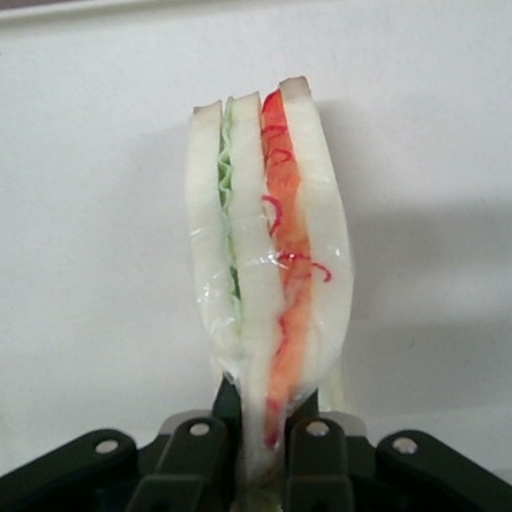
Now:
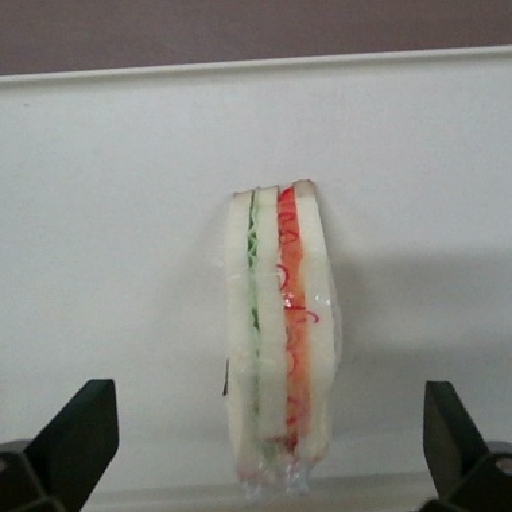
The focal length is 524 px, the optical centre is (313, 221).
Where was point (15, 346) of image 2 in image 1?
[11, 342]
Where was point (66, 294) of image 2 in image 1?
[64, 279]
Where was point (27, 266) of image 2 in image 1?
[16, 248]
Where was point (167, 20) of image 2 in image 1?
out of view
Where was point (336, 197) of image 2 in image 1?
[382, 148]
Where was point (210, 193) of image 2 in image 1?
hidden
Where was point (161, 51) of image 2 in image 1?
out of view
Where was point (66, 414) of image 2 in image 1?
on the gripper
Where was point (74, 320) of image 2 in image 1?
[76, 309]
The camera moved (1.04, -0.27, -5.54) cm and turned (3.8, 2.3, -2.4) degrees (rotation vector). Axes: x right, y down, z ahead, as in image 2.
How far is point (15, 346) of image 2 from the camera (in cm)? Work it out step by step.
Match in image 1: (11, 342)
Lens distortion: small
Without the rotation = (11, 342) rotated by (-3.8, -2.3, 2.4) degrees = (-29, 369)
Disparity in x = -29 - 15 = -44 px
Pixels from centre = -29 - 313 = -342 px
Depth = (focal length * move right - pixels from centre * move ahead) / disparity = (524 * 1.04 - (-342) * (-5.54)) / (-44) = (544.96 - 1894.68) / (-44) = -1349.72 / (-44) = 30.7 cm
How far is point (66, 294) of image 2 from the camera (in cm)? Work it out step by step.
Match in image 1: (64, 279)
Lens distortion: small
Without the rotation = (64, 279) rotated by (-3.8, -2.3, 2.4) degrees = (32, 305)
Disparity in x = 32 - 66 = -34 px
Pixels from centre = 32 - 313 = -281 px
Depth = (focal length * move right - pixels from centre * move ahead) / disparity = (524 * 1.04 - (-281) * (-5.54)) / (-34) = (544.96 - 1556.74) / (-34) = -1011.78 / (-34) = 29.8 cm
